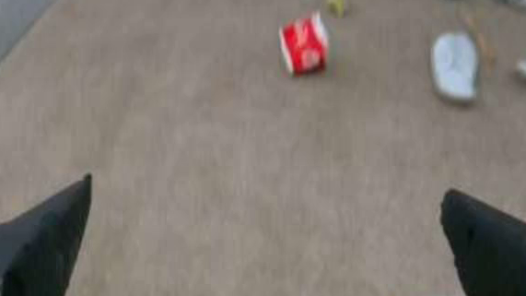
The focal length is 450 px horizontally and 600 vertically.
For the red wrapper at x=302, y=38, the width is 10.2 centimeters.
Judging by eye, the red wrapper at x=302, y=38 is 101.8 centimeters from the camera.
